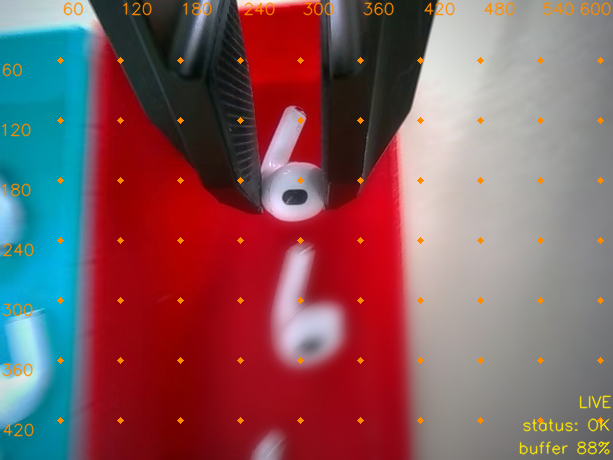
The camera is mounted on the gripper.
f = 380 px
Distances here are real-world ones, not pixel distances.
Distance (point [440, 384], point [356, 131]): 4 inches.
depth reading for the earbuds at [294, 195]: 4 inches.
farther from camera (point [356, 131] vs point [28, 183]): Point [28, 183].
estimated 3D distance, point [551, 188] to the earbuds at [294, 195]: 3 inches.
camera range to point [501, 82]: 5 inches.
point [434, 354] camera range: 5 inches.
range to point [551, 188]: 5 inches.
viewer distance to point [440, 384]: 5 inches.
